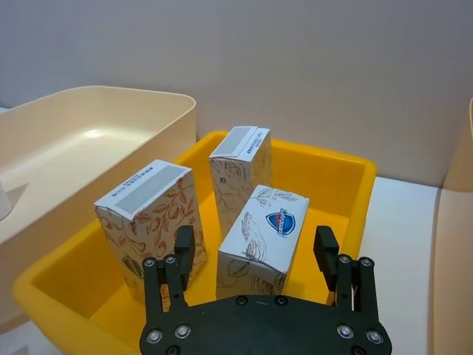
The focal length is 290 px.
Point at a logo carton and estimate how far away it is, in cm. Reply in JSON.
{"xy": [262, 231], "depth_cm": 15.2}
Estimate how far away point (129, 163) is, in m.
0.284
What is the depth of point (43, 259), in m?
0.184
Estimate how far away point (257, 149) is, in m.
0.228
